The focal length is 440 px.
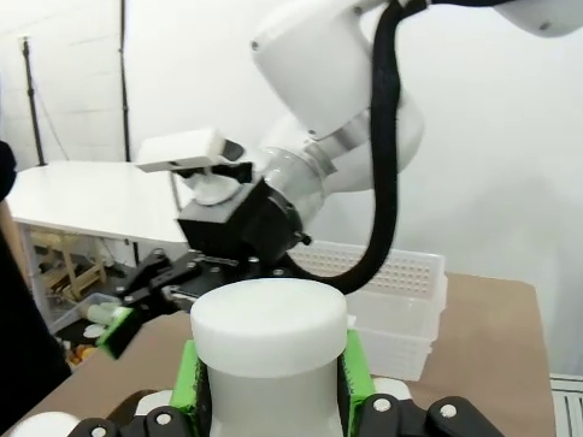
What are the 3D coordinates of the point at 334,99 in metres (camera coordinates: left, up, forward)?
(-0.035, 0.096, 0.345)

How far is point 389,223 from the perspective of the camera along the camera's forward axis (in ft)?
1.06

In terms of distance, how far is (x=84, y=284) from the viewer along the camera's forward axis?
216.1 cm

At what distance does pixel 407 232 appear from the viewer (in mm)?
1523

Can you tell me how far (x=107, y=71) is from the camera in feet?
6.29

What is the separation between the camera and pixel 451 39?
1258mm

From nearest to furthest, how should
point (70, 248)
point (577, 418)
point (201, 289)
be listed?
point (201, 289) < point (577, 418) < point (70, 248)

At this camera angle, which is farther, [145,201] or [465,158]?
[465,158]

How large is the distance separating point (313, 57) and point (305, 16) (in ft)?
0.12

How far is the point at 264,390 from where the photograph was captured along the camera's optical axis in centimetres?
11.5

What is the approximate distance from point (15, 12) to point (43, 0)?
0.29 m

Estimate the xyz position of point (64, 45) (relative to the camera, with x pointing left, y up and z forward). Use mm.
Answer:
(1174, 934, 1961)

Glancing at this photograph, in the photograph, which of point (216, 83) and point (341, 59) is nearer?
point (341, 59)

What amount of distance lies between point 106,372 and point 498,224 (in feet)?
4.33

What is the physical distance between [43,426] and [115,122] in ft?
6.64

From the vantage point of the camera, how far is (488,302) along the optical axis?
64.5cm

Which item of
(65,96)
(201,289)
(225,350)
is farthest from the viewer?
(65,96)

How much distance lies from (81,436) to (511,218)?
1.52 meters

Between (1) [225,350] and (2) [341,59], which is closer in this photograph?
(1) [225,350]

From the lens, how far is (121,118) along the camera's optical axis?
1979 millimetres

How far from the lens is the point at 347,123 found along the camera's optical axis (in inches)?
13.89

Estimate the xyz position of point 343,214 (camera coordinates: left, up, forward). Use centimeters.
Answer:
(-17.8, 1.3, 147.1)

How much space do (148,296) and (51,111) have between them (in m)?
2.28
